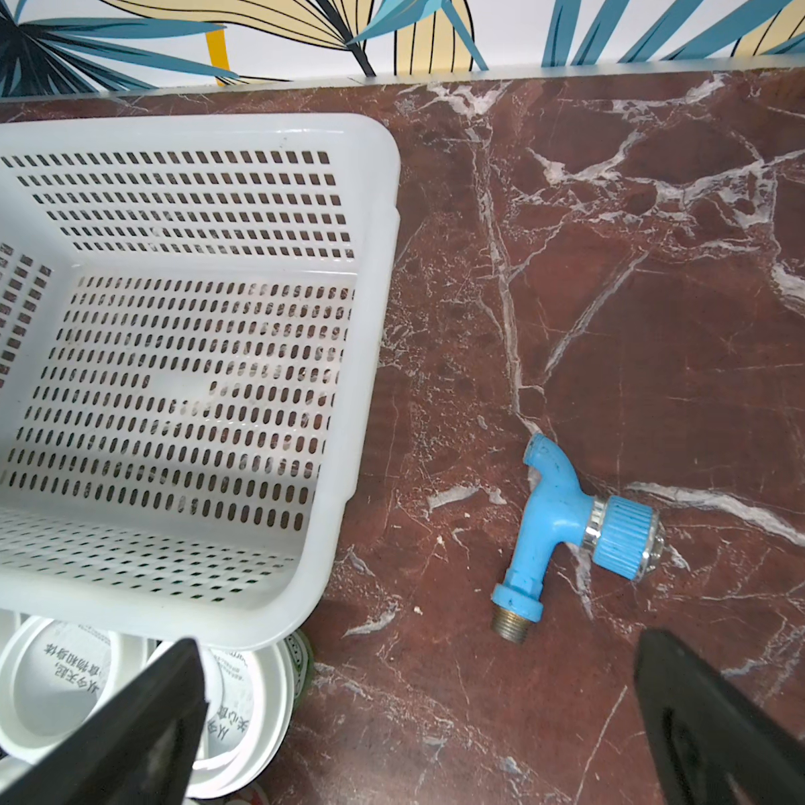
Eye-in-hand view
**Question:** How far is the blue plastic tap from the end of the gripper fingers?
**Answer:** approximately 17.7 centimeters

